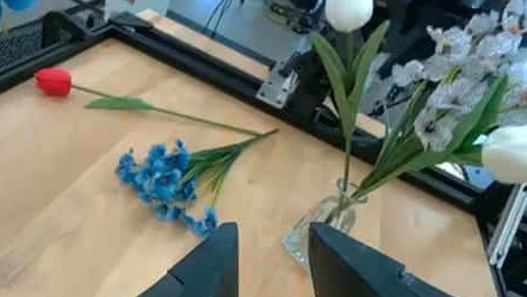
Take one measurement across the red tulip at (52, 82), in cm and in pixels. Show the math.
Real size ≈ 4.3 cm
Edge pixels: (36, 82), (70, 82)
Size in pixels = 70 - 36 = 34 px
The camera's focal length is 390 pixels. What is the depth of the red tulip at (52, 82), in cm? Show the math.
Depth = focal length * real size / size in pixels = 390 * 4.3 / 34 = 49.3 cm
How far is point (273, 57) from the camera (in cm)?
293.8
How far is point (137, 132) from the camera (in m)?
0.529
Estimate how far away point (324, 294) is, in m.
0.091
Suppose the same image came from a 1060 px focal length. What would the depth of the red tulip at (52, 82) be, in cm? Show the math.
Depth = focal length * real size / size in pixels = 1060 * 4.3 / 34 = 134.1 cm
